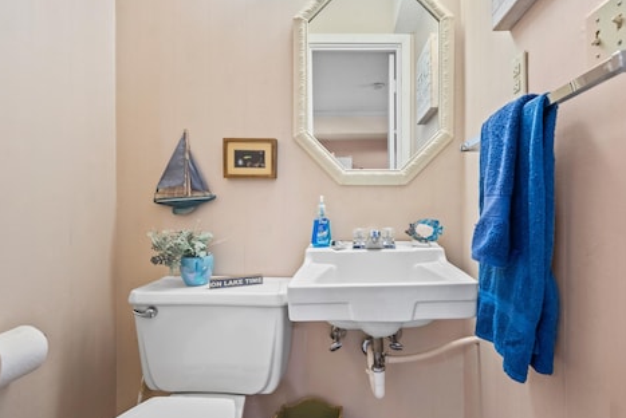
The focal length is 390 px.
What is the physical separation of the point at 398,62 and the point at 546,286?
3.30 ft

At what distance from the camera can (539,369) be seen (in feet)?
2.41

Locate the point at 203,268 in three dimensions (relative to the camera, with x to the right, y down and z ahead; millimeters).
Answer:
(-356, 197, 1341)

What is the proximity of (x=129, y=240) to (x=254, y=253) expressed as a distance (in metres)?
0.47

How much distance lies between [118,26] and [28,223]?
0.83 meters

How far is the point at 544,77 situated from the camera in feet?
2.64

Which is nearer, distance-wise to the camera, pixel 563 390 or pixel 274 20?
pixel 563 390

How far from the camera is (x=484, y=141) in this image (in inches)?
34.2

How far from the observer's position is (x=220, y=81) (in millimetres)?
1510

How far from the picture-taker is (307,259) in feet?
4.39

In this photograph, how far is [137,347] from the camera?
5.14 feet

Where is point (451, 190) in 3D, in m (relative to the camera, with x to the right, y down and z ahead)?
(0.52, -0.07, 1.43)

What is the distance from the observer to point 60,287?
1240mm

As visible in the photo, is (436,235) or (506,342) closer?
(506,342)

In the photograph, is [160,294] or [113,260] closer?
[160,294]

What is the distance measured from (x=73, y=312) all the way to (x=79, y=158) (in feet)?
1.58

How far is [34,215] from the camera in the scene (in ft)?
3.70

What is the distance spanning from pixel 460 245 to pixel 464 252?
0.03 meters

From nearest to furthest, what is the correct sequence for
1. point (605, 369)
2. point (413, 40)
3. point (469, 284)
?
point (605, 369) → point (469, 284) → point (413, 40)

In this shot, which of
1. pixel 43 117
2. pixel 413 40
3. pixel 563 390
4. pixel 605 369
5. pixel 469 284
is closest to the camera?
pixel 605 369

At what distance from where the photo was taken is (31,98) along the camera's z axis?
112 centimetres

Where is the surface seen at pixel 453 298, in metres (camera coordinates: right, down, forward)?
(0.36, 0.23, 0.96)

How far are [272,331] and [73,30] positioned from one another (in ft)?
3.67
